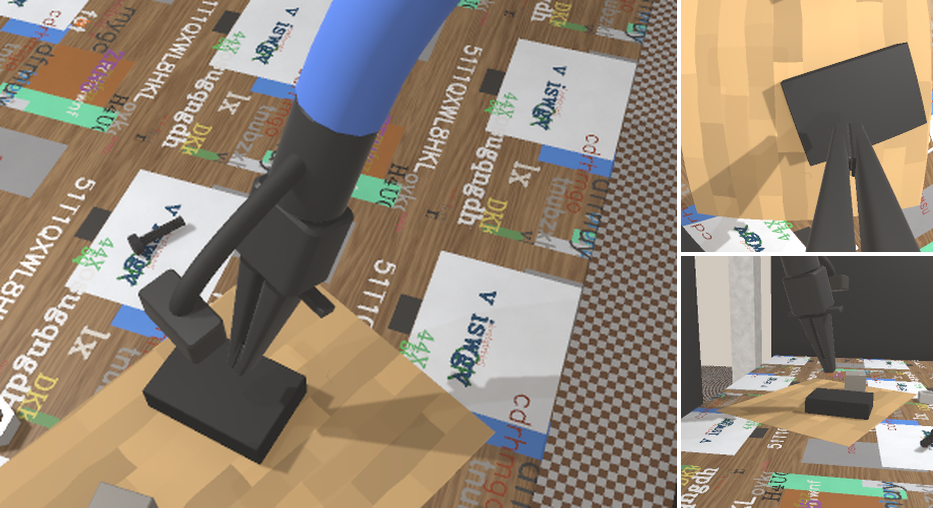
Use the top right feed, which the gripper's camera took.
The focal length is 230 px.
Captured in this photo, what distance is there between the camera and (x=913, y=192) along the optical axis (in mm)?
223

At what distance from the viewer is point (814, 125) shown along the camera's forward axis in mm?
172

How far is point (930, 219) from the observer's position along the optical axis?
0.237m

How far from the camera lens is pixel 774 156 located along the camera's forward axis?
0.208 metres

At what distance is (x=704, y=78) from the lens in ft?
0.615

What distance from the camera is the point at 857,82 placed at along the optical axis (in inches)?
6.43

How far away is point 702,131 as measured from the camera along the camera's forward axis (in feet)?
0.660

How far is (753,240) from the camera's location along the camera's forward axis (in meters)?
0.238
